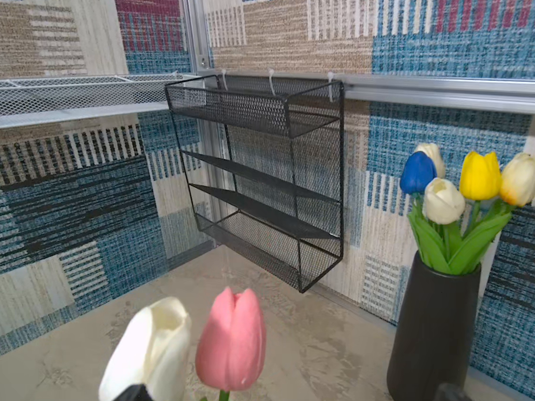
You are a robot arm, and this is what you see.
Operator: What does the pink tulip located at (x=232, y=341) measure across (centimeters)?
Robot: 3.1 cm
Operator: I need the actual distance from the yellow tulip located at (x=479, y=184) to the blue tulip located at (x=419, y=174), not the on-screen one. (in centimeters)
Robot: 5.5 cm
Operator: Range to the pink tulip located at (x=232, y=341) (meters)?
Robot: 0.152 m
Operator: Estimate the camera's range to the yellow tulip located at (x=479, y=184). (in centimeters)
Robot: 30.3 cm
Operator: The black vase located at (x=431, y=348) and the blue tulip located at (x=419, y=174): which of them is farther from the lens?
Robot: The black vase
